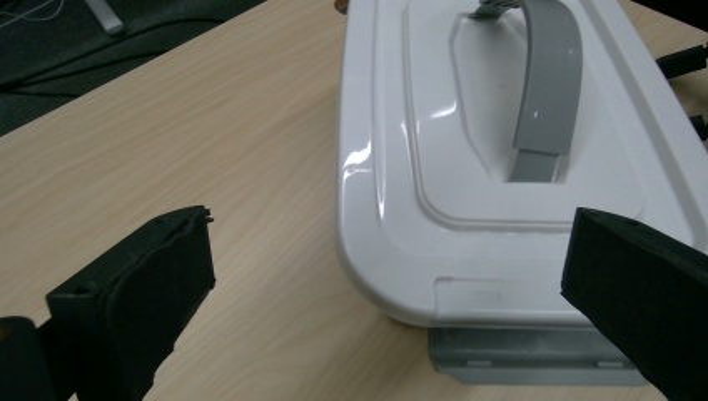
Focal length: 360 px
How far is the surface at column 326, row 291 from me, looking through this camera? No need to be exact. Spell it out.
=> twenty-seven centimetres
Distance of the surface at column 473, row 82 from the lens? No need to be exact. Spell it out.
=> twenty-two centimetres
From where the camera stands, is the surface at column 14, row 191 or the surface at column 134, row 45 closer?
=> the surface at column 14, row 191
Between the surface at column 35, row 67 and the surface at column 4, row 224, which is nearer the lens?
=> the surface at column 4, row 224
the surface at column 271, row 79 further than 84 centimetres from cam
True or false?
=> false
